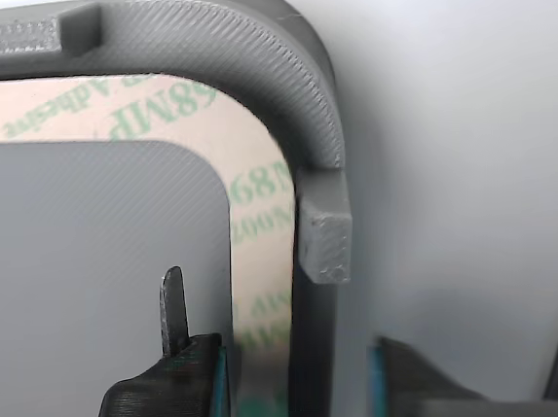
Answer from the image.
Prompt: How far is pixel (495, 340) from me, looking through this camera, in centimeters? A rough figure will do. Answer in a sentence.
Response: From the viewpoint of this photo, pixel (495, 340) is 20 centimeters away.

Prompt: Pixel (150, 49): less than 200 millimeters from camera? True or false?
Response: true

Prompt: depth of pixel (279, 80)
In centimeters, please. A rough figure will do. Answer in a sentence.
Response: Looking through the camera, pixel (279, 80) is about 11 centimeters away.

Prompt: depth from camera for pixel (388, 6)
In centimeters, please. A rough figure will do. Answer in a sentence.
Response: From where the picture was taken, pixel (388, 6) is about 16 centimeters away.

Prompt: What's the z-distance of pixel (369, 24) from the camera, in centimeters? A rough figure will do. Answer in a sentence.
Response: Pixel (369, 24) is at a depth of 16 centimeters.

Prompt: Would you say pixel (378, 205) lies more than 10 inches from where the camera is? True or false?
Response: false

